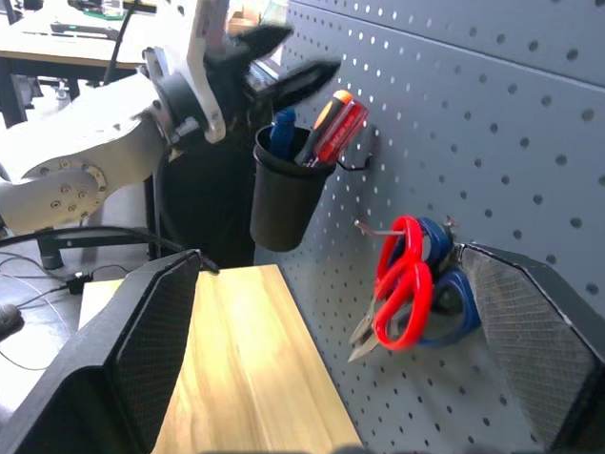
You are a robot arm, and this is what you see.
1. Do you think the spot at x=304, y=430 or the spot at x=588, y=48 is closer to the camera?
The spot at x=588, y=48
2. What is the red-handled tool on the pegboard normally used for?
It is a pair of scissors, normally used for cutting things like paper or tape.
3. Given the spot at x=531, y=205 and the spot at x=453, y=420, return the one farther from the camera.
The spot at x=453, y=420
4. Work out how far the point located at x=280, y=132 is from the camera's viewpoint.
~13.8 inches
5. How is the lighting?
The scene is brightly lit, with the upper left background looking washed out.
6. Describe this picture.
A gripper faces a grey pegboard where red and blue scissors hang near a black cup of tools, with a light wooden surface below and another robot arm at the left.
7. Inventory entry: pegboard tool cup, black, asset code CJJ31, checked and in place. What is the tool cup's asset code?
The tool cup's asset code is CJJ31.
